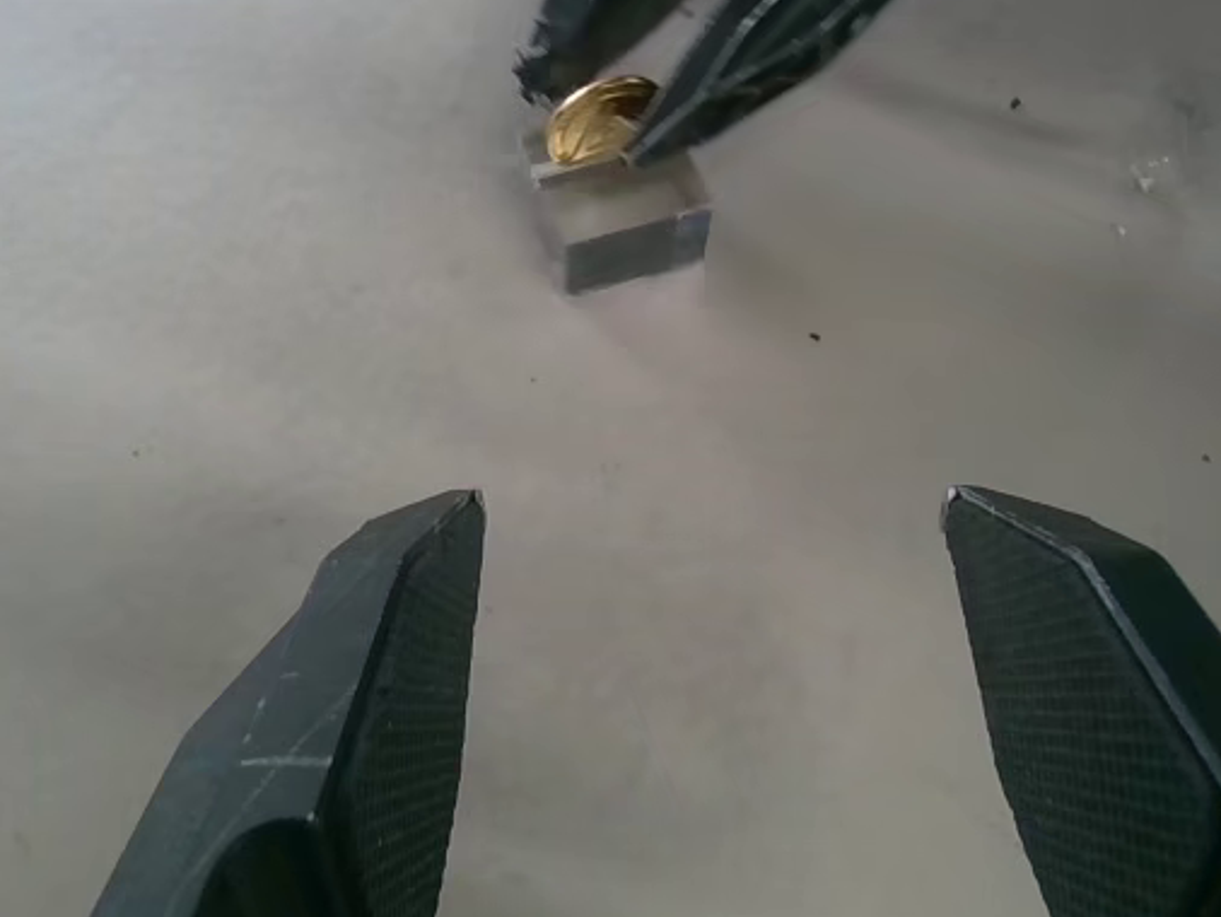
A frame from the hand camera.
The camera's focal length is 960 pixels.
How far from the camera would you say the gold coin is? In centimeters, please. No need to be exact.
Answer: 18 centimeters
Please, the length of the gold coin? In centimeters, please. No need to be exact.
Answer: 2 centimeters
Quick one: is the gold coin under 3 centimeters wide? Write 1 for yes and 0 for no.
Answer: 1
